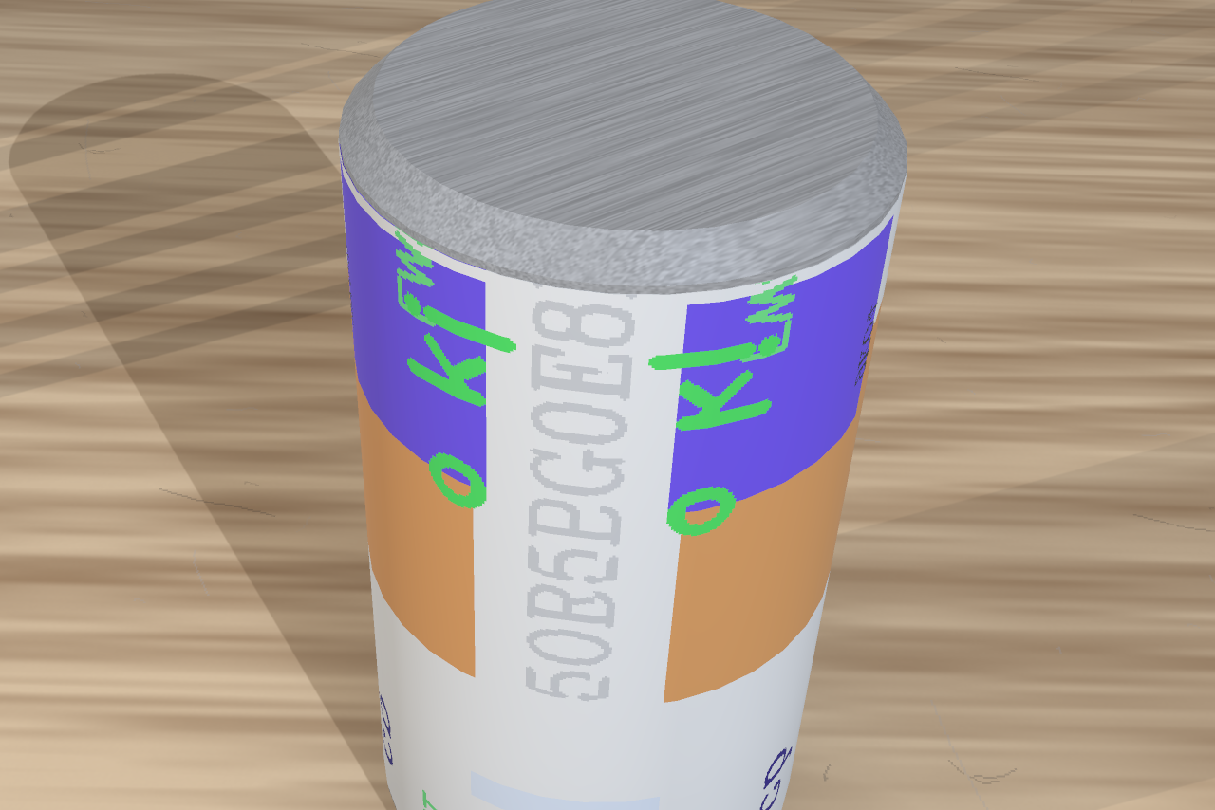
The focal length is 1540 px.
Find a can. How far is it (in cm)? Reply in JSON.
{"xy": [607, 392], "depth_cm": 16.3}
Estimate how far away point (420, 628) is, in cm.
20.1
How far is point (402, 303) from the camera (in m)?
0.169
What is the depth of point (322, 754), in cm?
25.3
